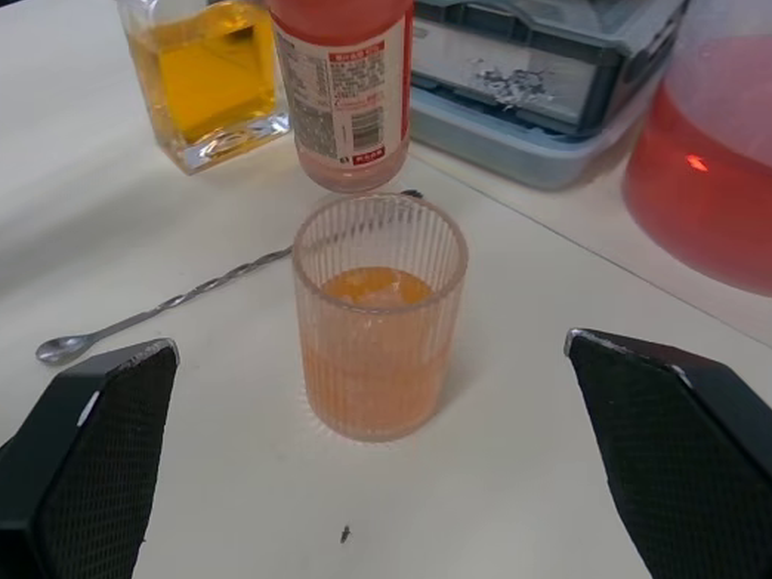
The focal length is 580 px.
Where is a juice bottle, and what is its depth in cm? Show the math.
Pixel: (339, 68)
Endpoints: (283, 77), (410, 77)
Size in pixels = 410 - 283 = 127 px
Actual size ≈ 6.5 cm
Distance = focal length · actual size / size in pixels = 580 · 6.5 / 127 = 29.7 cm
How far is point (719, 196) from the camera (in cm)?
30.1
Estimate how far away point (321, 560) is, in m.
0.236
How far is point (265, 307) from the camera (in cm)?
32.6
